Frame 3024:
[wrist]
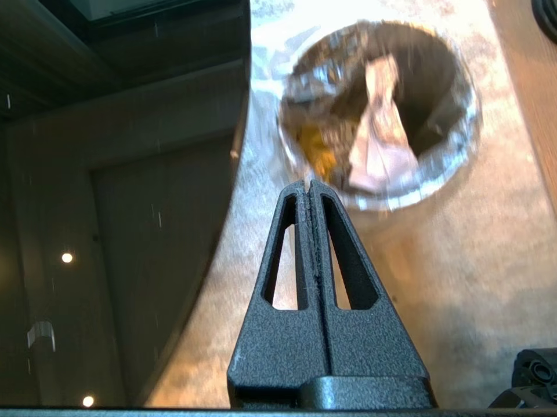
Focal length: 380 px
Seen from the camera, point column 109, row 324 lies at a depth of 25.0 cm.
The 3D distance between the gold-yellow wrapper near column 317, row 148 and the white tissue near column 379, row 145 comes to 10.2 cm.
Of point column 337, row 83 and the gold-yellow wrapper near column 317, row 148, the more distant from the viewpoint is the gold-yellow wrapper near column 317, row 148.
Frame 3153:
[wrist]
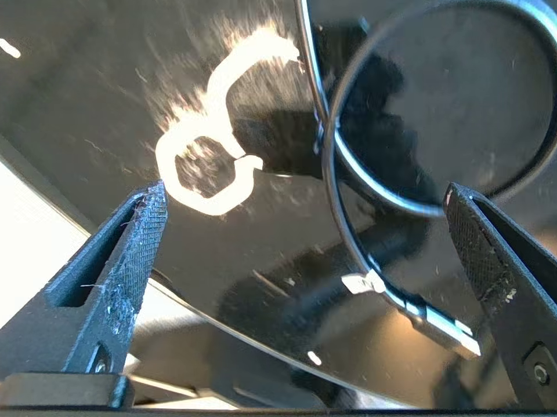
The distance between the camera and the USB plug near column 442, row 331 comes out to 19.0 cm.
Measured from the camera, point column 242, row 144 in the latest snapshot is 18.1 cm away.
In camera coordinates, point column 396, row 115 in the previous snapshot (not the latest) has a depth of 47.2 cm.
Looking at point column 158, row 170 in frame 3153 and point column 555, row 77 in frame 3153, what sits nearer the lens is point column 555, row 77 in frame 3153.
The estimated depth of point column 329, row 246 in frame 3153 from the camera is 19.3 cm.
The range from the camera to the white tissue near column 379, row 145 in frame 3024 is 47.9 cm.
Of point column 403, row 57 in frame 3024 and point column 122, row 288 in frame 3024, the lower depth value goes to point column 122, row 288 in frame 3024.
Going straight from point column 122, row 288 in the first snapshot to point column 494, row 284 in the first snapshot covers 60.3 cm.
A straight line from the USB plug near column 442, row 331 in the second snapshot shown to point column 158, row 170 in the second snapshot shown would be 16.4 cm long.
